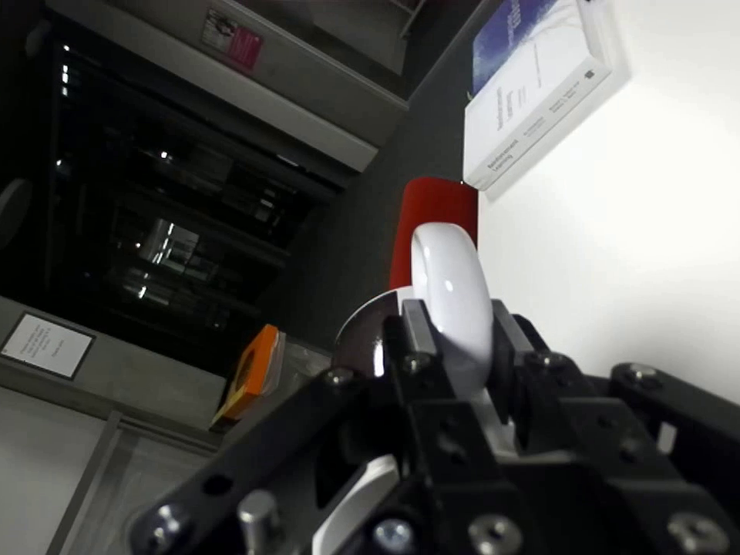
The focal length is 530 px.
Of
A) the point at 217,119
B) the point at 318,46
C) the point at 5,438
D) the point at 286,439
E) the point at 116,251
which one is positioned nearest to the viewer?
the point at 286,439

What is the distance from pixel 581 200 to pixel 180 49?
166.94 inches

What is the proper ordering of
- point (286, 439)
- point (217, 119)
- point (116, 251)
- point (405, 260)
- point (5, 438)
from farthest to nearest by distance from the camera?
point (116, 251) > point (217, 119) > point (5, 438) > point (405, 260) > point (286, 439)

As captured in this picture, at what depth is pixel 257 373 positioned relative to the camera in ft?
6.812

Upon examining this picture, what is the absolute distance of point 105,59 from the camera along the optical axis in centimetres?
433.5

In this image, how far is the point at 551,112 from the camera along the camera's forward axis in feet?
2.264

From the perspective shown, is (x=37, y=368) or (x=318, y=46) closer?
(x=37, y=368)

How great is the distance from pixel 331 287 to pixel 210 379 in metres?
1.713

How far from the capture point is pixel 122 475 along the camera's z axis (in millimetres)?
2272

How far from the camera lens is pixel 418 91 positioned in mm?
4255

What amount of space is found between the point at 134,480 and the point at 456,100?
9.150ft

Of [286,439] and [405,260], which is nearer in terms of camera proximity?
[286,439]

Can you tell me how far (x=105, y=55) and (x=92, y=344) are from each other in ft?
10.034

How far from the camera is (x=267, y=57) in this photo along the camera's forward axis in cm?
408.2

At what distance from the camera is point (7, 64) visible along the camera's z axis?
12.139ft

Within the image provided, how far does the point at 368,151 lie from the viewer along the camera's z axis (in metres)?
4.592

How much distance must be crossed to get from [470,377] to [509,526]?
78mm

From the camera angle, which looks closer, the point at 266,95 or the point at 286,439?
the point at 286,439

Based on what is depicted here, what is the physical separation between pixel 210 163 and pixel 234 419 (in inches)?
143.44

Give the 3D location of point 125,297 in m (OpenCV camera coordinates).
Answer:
(-2.997, 0.241, 6.362)

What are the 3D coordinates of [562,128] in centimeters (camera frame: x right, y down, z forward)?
(24.6, -19.1, 68.4)

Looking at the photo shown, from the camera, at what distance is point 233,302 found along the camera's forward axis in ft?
21.258

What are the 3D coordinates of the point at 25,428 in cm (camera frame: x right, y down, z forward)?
(-148.0, 64.7, 221.7)
